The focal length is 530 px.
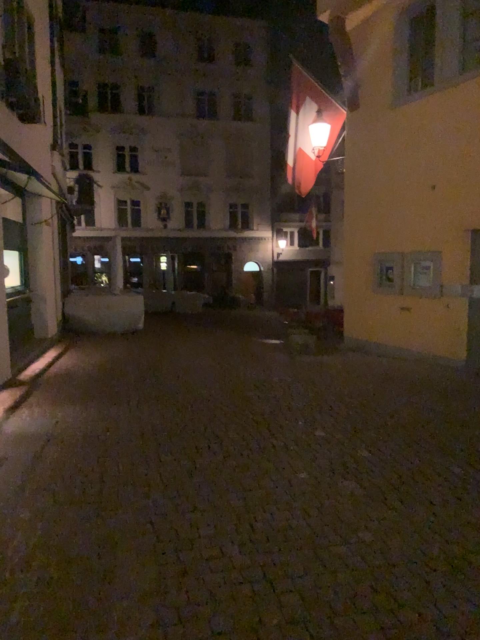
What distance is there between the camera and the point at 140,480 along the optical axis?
3668mm

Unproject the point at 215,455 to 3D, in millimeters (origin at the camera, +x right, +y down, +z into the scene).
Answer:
(-189, 1115, 4176)

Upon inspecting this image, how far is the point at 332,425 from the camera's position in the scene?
4.96 metres

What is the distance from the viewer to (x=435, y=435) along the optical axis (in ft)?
15.4

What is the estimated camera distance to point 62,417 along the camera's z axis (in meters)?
4.99

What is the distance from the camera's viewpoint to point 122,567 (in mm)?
2621

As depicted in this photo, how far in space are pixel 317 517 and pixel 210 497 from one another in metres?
0.70

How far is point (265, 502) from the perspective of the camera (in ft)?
11.0

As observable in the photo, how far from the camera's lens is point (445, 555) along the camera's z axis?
2.75 meters

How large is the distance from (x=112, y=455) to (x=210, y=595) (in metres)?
1.92

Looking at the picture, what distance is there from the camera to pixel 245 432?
4734 mm

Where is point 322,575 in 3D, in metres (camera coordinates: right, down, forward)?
(0.40, 1.27, 2.57)

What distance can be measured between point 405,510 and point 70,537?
197 centimetres

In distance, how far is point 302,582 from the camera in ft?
8.23

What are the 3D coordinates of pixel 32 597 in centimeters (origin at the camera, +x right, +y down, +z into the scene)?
(-92, 127, 237)
